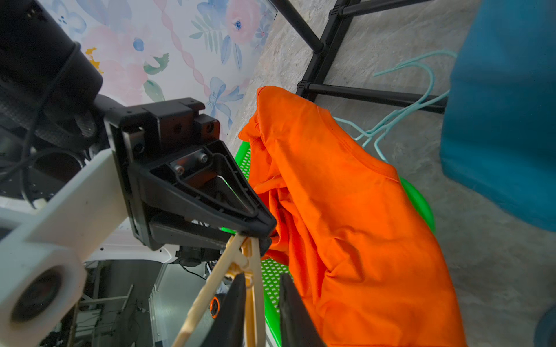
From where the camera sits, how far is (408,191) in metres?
0.202

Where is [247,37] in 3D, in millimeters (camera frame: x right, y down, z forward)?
(-67, -468, 711)

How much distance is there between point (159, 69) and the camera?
1.973 feet

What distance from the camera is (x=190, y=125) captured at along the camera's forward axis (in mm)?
136

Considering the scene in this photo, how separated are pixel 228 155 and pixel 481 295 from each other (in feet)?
1.018

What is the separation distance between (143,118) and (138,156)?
0.021m

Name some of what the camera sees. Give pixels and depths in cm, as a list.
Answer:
- clothespin (244, 261): 10.6 cm

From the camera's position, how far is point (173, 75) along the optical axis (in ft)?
2.062

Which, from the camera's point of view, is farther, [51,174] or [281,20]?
[281,20]

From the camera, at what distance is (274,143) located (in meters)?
0.347

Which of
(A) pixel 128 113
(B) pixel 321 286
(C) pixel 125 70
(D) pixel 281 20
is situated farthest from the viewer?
(D) pixel 281 20

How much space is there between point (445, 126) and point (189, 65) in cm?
68.8

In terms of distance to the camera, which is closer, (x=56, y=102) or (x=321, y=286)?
(x=56, y=102)

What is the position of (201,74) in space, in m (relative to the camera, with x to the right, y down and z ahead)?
(-0.224, -0.321, 0.674)

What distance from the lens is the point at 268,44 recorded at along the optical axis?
25.85 inches

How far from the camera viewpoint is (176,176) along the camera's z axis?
0.116 metres

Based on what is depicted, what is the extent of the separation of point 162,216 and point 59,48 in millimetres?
117

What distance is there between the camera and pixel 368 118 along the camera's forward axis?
352 millimetres
